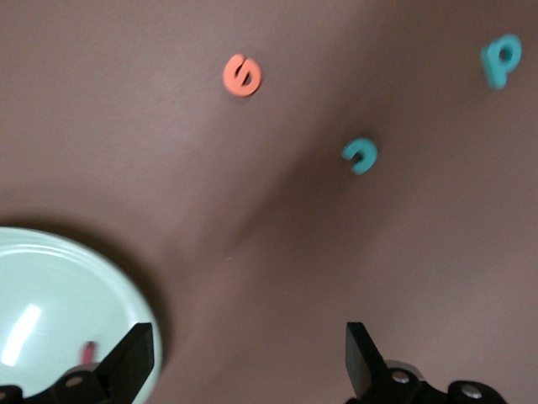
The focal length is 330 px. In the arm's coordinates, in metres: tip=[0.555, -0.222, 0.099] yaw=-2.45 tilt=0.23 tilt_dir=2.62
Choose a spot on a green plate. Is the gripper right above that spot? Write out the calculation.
Green plate: pixel (65, 298)
Where the gripper would land: (248, 244)
Gap right in the picture ~ -0.147 m
Gap up in the picture ~ -0.034 m
Picture right, in the arm's axes = (cos(yaw), sin(yaw)) = (cos(-2.45), sin(-2.45)) = (-0.770, -0.638)
Picture up, in the arm's axes = (-sin(yaw), cos(yaw)) = (0.638, -0.770)
Move = gap right * picture right + gap up * picture up = -0.147 * (-0.770, -0.638) + (-0.034) * (0.638, -0.770) = (0.091, 0.120) m
New position = tip + move = (0.555, -0.222) + (0.091, 0.120) = (0.646, -0.102) m
Length of the move = sqrt(0.091**2 + 0.120**2) = 0.151 m
Lined up (within 0.02 m)? 0.151 >= 0.02, so no
